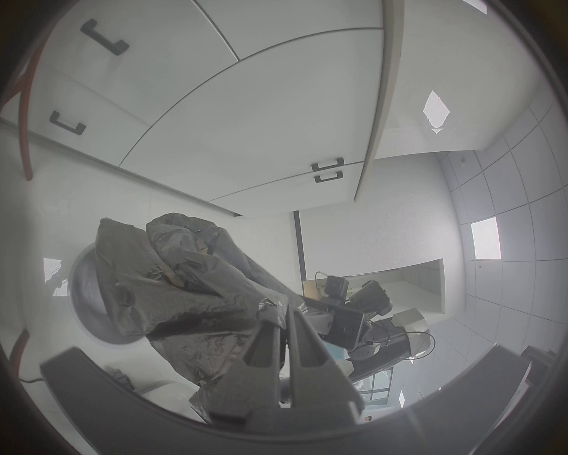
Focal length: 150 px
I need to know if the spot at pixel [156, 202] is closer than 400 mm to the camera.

no

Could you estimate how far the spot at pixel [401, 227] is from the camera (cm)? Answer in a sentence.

The distance from the camera to the spot at pixel [401, 227] is 185.2 cm.

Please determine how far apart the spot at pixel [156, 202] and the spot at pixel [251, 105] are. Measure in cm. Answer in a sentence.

The real-world distance between the spot at pixel [156, 202] and the spot at pixel [251, 105] is approximately 53.4 cm.

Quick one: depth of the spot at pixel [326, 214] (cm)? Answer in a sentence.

From the lens, the spot at pixel [326, 214] is about 232.8 cm away.

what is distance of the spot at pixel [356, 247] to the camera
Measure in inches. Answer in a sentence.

The estimated depth of the spot at pixel [356, 247] from the camera is 82.8 in.

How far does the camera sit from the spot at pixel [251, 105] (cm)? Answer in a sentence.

Relative to the camera, the spot at pixel [251, 105] sits at a depth of 23.4 cm.

